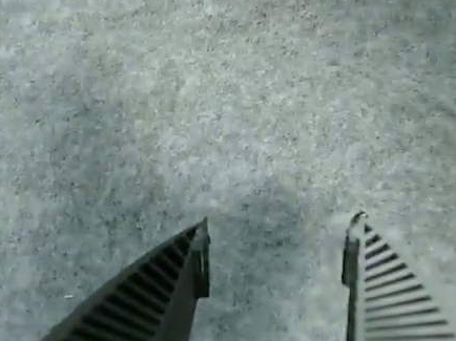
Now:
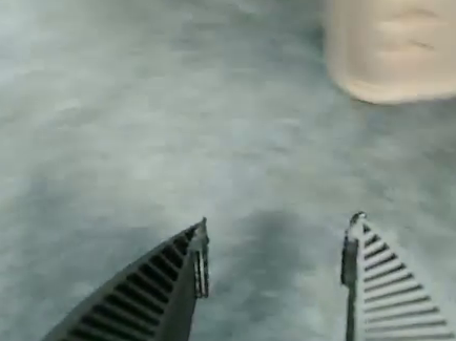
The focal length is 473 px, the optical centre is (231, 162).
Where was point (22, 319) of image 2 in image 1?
[128, 210]
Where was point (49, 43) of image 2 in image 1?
out of view
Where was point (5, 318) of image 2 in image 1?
[111, 205]
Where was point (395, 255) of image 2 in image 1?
on the gripper
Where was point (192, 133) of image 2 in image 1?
[344, 68]
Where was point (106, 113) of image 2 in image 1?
[251, 25]
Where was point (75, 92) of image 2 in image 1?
out of view
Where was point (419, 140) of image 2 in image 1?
out of view
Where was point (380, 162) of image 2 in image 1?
out of view
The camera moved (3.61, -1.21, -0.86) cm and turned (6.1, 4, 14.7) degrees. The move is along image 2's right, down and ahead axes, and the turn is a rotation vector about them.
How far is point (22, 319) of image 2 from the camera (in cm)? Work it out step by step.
In image 1: (128, 210)
Lens distortion: small
Corrected for the turn = (128, 210) rotated by (-6.1, -4, -14.7) degrees = (114, 292)
Parallax in x = 114 − 22 = 92 px
Pixels from centre = 114 − 231 = -117 px
Depth = (focal length × move right − pixels from centre × move ahead) ÷ parallax = (473 × 3.61 − (-117) × (-0.86)) ÷ 92 = (1707.53 − 100.62) ÷ 92 = 1606.91 ÷ 92 = 17.5 cm
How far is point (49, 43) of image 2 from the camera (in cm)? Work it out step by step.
In image 1: out of view, so can't triangulate
Depth by eye ≈ 22.6 cm
